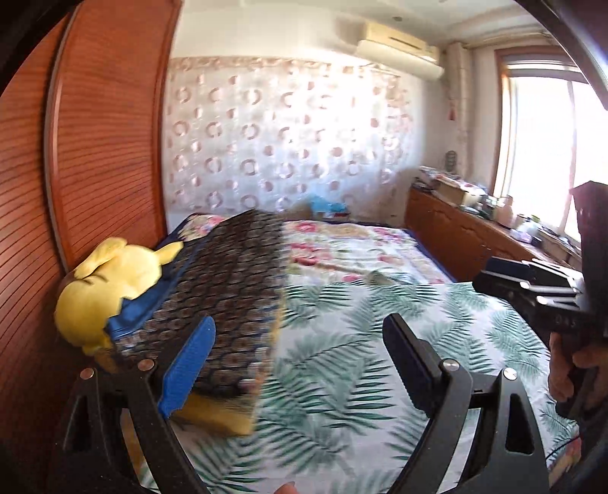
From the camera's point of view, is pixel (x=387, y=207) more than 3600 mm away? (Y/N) N
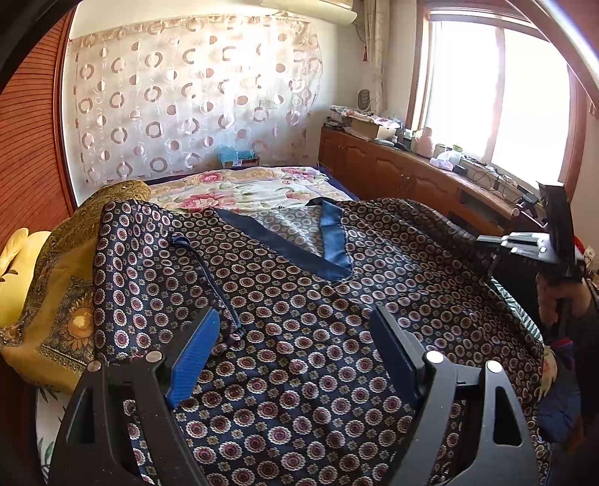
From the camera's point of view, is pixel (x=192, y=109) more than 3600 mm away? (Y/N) N
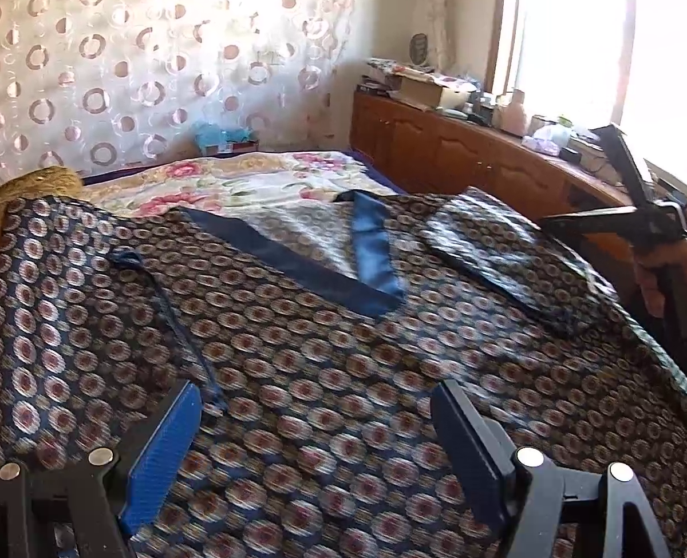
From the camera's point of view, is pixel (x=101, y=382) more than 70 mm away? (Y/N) Y
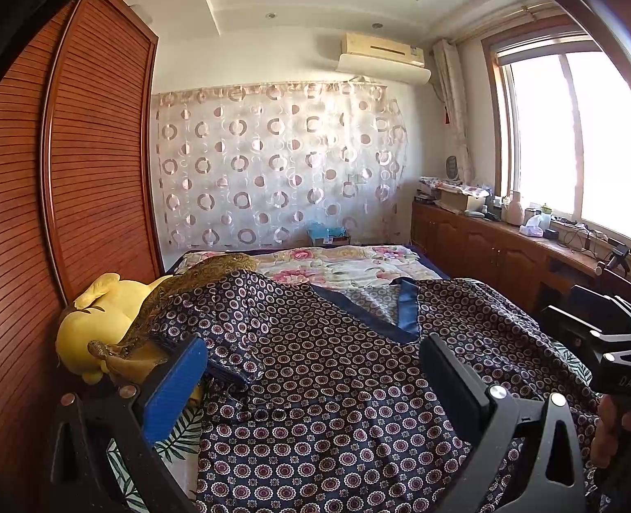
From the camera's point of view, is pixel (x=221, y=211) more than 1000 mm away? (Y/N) Y
